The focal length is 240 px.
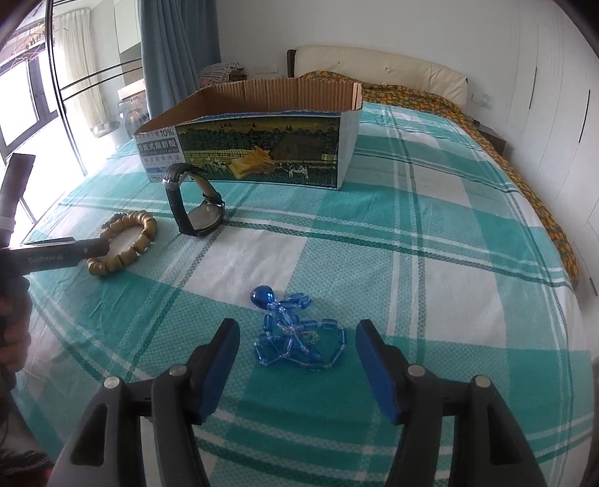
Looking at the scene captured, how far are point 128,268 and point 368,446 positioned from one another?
234 mm

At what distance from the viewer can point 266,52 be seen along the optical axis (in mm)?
1891

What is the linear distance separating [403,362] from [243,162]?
0.793 feet

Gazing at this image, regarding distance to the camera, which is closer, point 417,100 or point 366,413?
point 366,413

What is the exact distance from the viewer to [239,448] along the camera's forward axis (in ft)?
0.30

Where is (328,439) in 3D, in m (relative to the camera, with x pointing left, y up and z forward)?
(-0.016, -0.102, 0.095)

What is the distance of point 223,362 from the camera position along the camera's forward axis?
0.279 feet

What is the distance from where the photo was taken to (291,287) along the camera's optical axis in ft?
0.55

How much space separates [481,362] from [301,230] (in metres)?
0.18

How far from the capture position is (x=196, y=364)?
0.241 feet

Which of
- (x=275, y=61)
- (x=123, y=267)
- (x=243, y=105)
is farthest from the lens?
(x=275, y=61)

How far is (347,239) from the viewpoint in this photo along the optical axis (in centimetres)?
19.8

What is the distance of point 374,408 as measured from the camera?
105 mm

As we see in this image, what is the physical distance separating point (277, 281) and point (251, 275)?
2.1 centimetres

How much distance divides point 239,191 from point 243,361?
185 millimetres

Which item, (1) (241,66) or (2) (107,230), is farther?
(1) (241,66)

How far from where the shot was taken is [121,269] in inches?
7.07

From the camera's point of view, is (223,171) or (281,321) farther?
(223,171)

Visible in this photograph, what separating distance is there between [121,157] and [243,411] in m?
0.57

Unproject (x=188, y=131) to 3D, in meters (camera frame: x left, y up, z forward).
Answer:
(0.124, 0.128, 0.230)

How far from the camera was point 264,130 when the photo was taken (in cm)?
21.7

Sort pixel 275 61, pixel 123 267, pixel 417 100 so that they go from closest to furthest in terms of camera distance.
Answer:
pixel 123 267, pixel 417 100, pixel 275 61

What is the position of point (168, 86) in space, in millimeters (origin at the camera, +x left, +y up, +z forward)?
(957, 1187, 1309)
